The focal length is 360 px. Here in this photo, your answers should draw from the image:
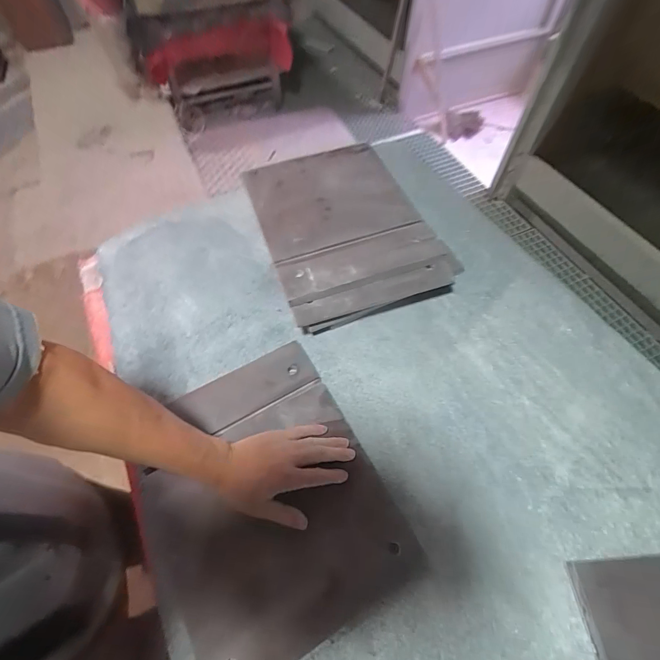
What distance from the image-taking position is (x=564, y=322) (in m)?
0.643

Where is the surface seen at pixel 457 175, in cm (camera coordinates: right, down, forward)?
(75.3, -90.7, 210.3)

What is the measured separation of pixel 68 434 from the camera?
0.350 metres

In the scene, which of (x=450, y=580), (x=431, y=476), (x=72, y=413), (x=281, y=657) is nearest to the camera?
(x=72, y=413)

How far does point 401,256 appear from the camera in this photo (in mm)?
631

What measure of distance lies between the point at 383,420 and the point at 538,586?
0.275 metres

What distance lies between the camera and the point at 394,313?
66.5 cm

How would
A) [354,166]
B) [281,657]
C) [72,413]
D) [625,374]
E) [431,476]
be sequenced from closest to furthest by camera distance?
1. [72,413]
2. [281,657]
3. [431,476]
4. [625,374]
5. [354,166]

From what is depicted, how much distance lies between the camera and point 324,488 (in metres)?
0.481

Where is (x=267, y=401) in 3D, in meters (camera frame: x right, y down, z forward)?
(-0.097, 0.112, 0.561)

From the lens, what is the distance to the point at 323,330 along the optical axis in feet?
2.104

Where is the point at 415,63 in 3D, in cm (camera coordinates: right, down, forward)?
(54.4, -169.2, 227.3)

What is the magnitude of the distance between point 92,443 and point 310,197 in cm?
55.8

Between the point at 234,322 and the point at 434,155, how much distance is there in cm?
208.5

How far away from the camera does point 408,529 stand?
1.576 feet

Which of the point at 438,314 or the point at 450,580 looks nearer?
the point at 450,580

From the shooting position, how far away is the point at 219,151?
2.427 metres

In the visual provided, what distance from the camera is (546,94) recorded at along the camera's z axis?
1.453 metres

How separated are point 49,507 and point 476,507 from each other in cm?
57.0

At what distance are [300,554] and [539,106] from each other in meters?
1.853

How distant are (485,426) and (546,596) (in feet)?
0.698

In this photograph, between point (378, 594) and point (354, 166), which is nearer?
point (378, 594)

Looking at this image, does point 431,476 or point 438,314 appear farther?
point 438,314
